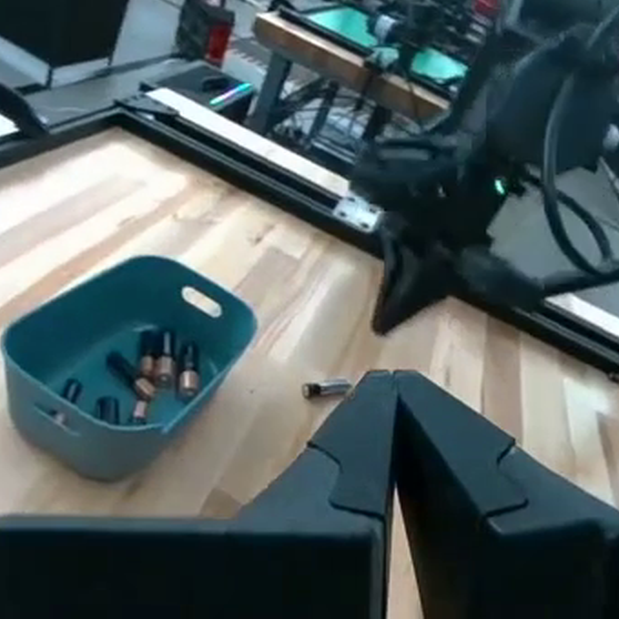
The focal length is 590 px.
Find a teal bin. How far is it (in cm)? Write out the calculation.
Pixel: (148, 294)
Edge pixels: (32, 443), (197, 273)
Apparent size = sqrt((197 - 32)^2 + (443 - 273)^2) = 237 px
Actual size ≈ 15.9 cm
Depth = focal length * actual size / apparent size = 590 * 15.9 / 237 = 39.6 cm
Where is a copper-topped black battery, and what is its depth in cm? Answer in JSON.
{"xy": [188, 355], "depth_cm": 42.8}
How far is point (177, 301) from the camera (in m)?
0.440
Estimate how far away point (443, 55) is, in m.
1.975
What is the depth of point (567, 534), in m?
0.043
